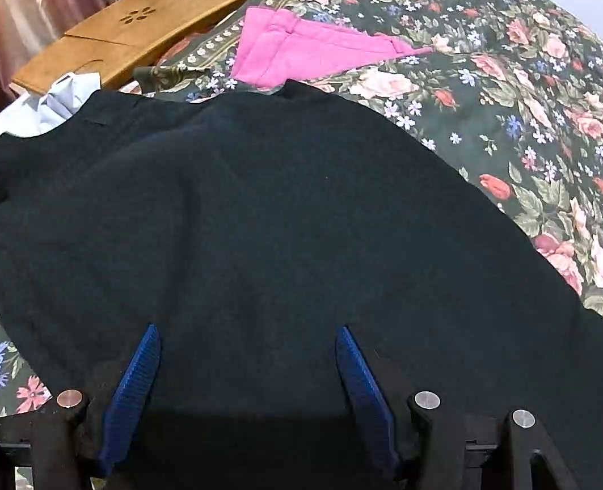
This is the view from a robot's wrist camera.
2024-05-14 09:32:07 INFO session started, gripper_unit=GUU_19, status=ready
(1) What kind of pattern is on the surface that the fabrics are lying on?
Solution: A floral print on a dark background
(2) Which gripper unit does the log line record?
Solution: The log line records the gripper unit as GUU_19.
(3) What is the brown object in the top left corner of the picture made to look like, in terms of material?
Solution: Wood
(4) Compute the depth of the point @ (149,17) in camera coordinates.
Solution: 21 inches
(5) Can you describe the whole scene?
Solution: A large black piece of fabric is spread over a dark cover printed with flowers, with two blue-padded gripper fingers reaching in from the bottom. Behind it lie a bright pink folded cloth, some white fabric on the left and a brown wooden piece of furniture.
